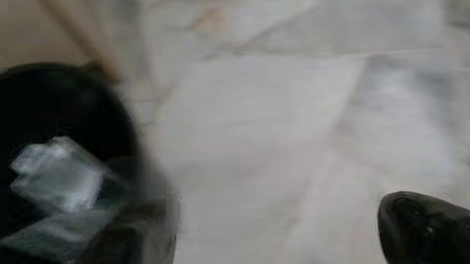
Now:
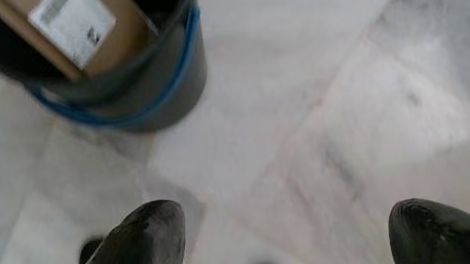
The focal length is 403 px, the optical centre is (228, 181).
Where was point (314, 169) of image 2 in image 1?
out of view
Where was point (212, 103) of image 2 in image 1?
[189, 237]
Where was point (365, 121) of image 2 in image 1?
[344, 232]
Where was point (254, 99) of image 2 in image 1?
[230, 227]
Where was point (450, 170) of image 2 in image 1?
out of view
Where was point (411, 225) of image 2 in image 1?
on the gripper
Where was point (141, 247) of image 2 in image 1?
on the gripper
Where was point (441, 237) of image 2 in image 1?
on the gripper
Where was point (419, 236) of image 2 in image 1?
on the gripper
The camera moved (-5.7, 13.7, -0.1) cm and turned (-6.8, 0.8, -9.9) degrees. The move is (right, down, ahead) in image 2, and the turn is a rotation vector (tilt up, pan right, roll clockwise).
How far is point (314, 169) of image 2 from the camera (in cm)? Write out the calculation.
In image 1: out of view, so can't triangulate
Depth by eye ≈ 66.9 cm
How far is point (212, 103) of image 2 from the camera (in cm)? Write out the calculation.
In image 1: (189, 237)
Lens distortion: small
Without the rotation = (189, 237) rotated by (6.8, -0.8, 9.9) degrees = (179, 181)
Parallax in y = 181 − 103 = 78 px
Pixels from centre = 181 − 181 = 0 px
Depth = (focal length × move down − pixels from centre × move ahead) ÷ parallax = (403 × 13.7 − 0 × (-0.1)) ÷ 78 = (5521.1 − 0) ÷ 78 = 5521.1 ÷ 78 = 70.8 cm
